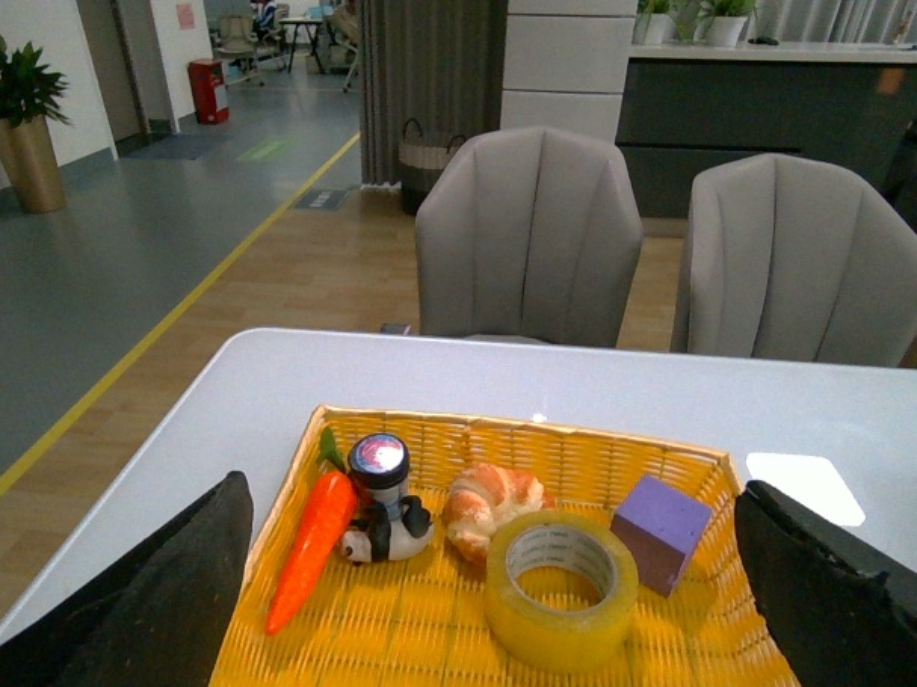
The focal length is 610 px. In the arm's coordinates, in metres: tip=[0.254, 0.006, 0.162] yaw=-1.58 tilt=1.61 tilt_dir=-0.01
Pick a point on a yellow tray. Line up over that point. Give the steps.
Yellow tray: at (328, 663)
Where the gripper would land: below the picture
Gap right in the picture ~ -0.072 m
Gap up in the picture ~ 0.195 m
Picture right, in the arm's axes = (cos(yaw), sin(yaw)) = (cos(-1.58), sin(-1.58)) = (-0.009, -1.000)
Picture up, in the arm's axes = (-sin(yaw), cos(yaw)) = (1.000, -0.009)
Move = gap right * picture right + gap up * picture up = -0.072 * (-0.009, -1.000) + 0.195 * (1.000, -0.009) = (0.196, 0.070) m
Target = tip + move = (0.254, 0.006) + (0.196, 0.070) = (0.450, 0.076) m
Distance to move = sqrt(0.196**2 + 0.070**2) = 0.208 m
Lined up before moving (within 0.02 m)? 0.208 >= 0.02, so no
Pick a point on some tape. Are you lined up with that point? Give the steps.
Tape: at (561, 592)
Where the gripper would land: below the picture
Gap right in the picture ~ 0.102 m
Gap up in the picture ~ 0.257 m
Picture right, in the arm's axes = (cos(yaw), sin(yaw)) = (cos(-1.58), sin(-1.58)) = (-0.009, -1.000)
Picture up, in the arm's axes = (-sin(yaw), cos(yaw)) = (1.000, -0.009)
Move = gap right * picture right + gap up * picture up = 0.102 * (-0.009, -1.000) + 0.257 * (1.000, -0.009) = (0.256, -0.104) m
Target = tip + move = (0.254, 0.006) + (0.256, -0.104) = (0.510, -0.098) m
Distance to move = sqrt(0.256**2 + (-0.104)**2) = 0.276 m
Lined up (within 0.02 m)? 0.276 >= 0.02, so no
